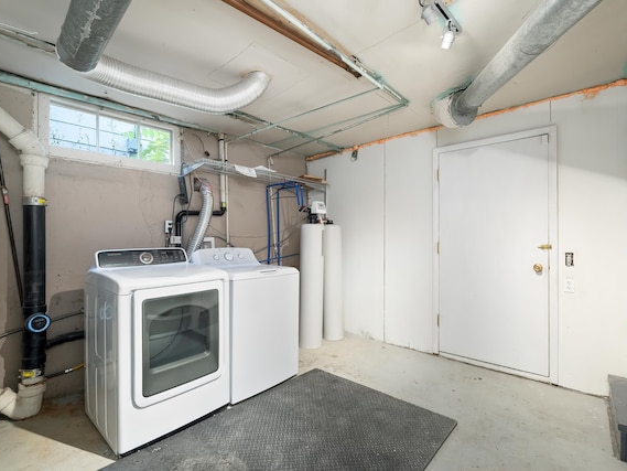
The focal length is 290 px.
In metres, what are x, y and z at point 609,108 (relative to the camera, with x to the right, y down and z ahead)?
(2.23, -0.95, 2.18)

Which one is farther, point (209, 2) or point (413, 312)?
point (413, 312)

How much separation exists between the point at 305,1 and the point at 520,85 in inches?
70.4

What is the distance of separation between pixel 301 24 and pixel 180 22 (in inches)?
26.3

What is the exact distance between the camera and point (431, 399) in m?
2.26

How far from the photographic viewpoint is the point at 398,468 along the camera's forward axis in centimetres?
160

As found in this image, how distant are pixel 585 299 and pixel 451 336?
3.70 ft

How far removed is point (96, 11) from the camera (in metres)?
1.19

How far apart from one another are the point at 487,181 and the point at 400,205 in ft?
2.96

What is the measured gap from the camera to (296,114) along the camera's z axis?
9.06ft

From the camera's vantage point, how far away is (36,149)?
6.76ft

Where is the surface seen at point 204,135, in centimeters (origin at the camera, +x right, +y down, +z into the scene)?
(-114, -105, 312)

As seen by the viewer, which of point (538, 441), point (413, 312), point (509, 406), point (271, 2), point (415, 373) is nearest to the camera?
point (271, 2)

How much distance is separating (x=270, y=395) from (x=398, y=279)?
1.83 m

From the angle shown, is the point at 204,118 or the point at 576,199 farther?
the point at 204,118

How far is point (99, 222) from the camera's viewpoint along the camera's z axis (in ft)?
8.06

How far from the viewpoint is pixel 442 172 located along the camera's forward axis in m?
3.00

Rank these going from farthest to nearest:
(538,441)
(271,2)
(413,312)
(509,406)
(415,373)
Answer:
(413,312)
(415,373)
(509,406)
(538,441)
(271,2)

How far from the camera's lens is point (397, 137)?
337 centimetres

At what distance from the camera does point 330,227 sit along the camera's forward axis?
11.7ft

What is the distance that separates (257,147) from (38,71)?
6.48 ft

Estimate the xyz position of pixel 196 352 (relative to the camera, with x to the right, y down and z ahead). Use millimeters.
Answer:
(-802, 805, 2046)

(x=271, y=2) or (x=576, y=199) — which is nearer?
(x=271, y=2)
